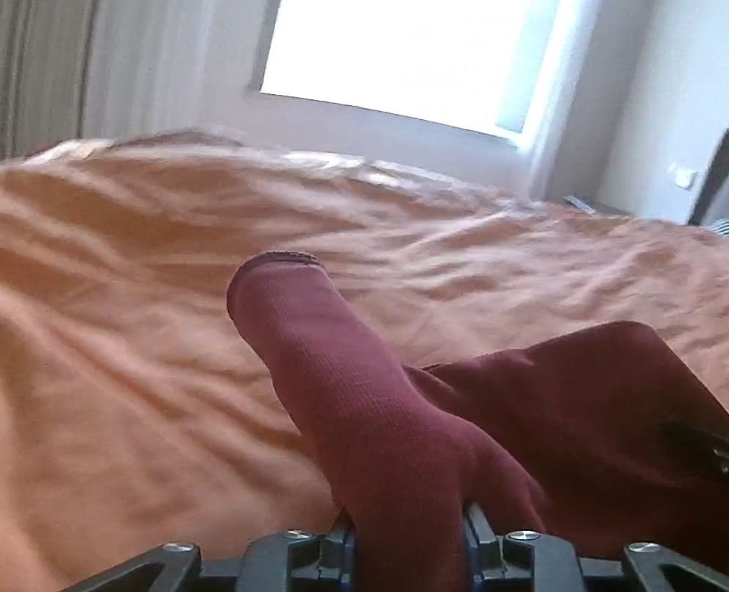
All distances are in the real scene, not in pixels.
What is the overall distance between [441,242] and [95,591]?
0.623 metres

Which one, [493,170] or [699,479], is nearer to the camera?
[699,479]

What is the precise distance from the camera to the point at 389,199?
29.74 inches

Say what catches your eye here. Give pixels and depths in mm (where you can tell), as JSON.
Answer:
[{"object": "orange bedspread", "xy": [37, 329], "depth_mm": 335}, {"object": "small maroon garment", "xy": [554, 432]}]

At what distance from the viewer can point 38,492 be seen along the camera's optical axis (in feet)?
0.726

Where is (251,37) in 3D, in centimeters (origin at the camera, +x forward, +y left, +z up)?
(243.0, 55.8, 126.7)

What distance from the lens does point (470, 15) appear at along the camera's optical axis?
2.673 meters

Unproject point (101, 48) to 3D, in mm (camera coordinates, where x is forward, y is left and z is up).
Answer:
(2221, 1255, 1220)

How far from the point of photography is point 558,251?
756 millimetres

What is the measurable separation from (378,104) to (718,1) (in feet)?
5.968

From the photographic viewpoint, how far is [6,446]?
24.3 cm

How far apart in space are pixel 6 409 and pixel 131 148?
47.1 cm

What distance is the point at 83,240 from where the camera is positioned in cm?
47.6

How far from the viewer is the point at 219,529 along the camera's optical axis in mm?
234

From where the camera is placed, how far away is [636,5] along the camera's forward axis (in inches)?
93.97

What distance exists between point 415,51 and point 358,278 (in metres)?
2.590

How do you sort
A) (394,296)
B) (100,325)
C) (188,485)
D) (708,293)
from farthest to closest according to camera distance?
(708,293) > (394,296) > (100,325) > (188,485)

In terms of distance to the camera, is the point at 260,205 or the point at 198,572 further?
the point at 260,205
